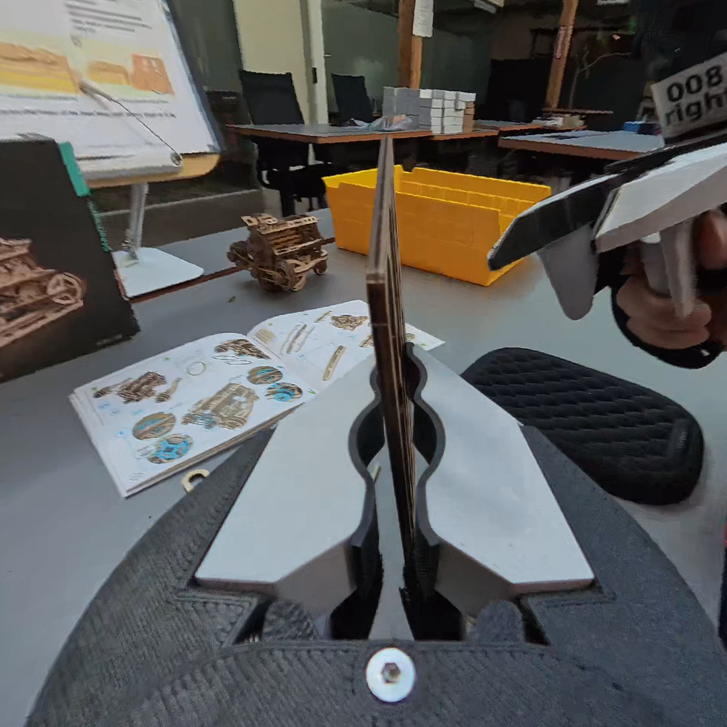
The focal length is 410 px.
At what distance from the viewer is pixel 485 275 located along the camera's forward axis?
0.548 meters

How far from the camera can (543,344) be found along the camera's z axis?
0.424m

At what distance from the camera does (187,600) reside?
0.208ft

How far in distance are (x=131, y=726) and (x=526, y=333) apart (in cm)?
45.8

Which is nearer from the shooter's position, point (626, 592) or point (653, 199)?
point (626, 592)

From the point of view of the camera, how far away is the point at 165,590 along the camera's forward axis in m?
0.065

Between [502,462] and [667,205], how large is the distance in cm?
10.8

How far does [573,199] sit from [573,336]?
30.1cm

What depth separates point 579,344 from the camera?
42.2cm

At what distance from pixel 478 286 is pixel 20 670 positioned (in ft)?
1.764

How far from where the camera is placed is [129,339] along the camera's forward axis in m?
0.439

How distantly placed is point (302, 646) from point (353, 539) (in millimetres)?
20

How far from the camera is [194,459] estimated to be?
293 mm

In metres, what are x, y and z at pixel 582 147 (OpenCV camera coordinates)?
(0.788, -0.765, 1.445)

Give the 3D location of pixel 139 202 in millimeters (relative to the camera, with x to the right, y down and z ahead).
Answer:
(-267, -194, 550)

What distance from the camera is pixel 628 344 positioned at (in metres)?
0.421

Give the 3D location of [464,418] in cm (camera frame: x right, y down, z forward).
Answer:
(2.5, 1.3, 9.5)

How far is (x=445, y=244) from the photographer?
55.9 centimetres

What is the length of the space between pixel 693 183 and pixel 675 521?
0.687 ft
